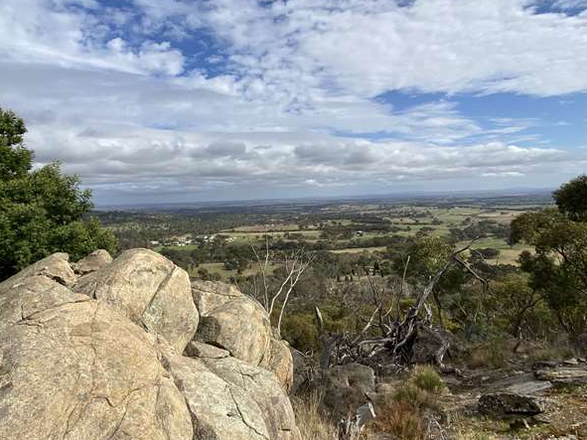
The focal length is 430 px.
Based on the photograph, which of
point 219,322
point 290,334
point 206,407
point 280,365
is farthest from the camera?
point 290,334

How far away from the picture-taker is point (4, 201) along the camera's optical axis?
20.6m

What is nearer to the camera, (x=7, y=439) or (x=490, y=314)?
(x=7, y=439)

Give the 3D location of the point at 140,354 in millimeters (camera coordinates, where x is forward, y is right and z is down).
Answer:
(6685, -2341, 2035)

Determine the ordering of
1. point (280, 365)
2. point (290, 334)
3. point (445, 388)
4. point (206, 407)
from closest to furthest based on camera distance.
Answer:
point (206, 407)
point (280, 365)
point (445, 388)
point (290, 334)

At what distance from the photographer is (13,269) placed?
21737 mm

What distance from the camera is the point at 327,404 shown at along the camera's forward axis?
11.8 m

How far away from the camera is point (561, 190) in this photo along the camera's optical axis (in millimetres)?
34747

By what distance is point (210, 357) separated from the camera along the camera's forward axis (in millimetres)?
8962

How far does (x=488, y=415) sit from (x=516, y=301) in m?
34.8

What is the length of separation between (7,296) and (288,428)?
18.0ft

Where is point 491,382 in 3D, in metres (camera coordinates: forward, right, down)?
(16.02, 7.00, 5.76)

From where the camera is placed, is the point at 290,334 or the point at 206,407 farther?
the point at 290,334

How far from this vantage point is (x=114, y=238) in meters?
27.8

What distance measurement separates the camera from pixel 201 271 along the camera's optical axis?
7857cm

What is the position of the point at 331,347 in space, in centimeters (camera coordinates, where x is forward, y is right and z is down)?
(1848, 155, 526)

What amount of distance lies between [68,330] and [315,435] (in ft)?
17.5

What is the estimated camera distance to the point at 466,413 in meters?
12.0

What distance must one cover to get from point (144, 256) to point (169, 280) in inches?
29.4

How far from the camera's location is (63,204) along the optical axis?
25313 millimetres

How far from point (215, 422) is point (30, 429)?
2501 millimetres

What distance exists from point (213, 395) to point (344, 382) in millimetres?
6186

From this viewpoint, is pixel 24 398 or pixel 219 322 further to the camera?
pixel 219 322
